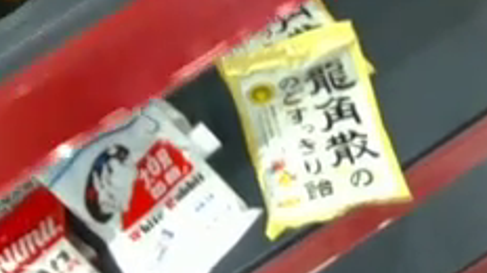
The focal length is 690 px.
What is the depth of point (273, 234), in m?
0.622
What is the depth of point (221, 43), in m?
0.288
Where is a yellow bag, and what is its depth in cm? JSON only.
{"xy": [318, 139], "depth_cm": 63.6}
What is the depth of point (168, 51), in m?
0.279
